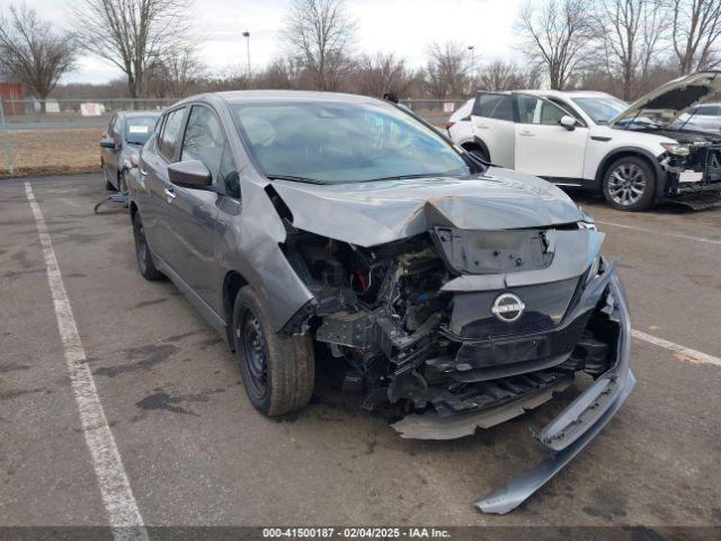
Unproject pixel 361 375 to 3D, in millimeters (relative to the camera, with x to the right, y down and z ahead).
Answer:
(3, 519, 2891)

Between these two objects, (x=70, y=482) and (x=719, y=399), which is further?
(x=719, y=399)

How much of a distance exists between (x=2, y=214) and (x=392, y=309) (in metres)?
9.19

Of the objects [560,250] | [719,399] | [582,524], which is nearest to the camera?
[582,524]

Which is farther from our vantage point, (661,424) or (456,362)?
(661,424)

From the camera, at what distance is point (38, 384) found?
12.2ft

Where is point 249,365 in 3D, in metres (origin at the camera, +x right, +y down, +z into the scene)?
(-0.64, 0.55, 3.37)

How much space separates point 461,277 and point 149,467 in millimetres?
1776

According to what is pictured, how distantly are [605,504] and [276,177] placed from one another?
234cm

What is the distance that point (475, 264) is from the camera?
8.87 feet

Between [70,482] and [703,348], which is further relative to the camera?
[703,348]

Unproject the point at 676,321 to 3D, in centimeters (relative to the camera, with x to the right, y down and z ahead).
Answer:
(254, 41, 470)

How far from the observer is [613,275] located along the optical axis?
127 inches

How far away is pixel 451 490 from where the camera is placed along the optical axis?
268 cm

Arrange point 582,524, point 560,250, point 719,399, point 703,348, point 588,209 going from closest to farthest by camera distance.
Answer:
1. point 582,524
2. point 560,250
3. point 719,399
4. point 703,348
5. point 588,209

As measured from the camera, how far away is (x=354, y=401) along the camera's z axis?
3.44 m

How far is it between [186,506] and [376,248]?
1437 millimetres

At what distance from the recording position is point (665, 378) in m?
3.74

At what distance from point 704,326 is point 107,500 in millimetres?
4358

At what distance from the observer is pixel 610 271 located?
10.3 ft

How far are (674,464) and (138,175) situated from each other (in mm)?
4822

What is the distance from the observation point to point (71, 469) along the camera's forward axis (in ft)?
9.41

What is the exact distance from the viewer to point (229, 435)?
312cm
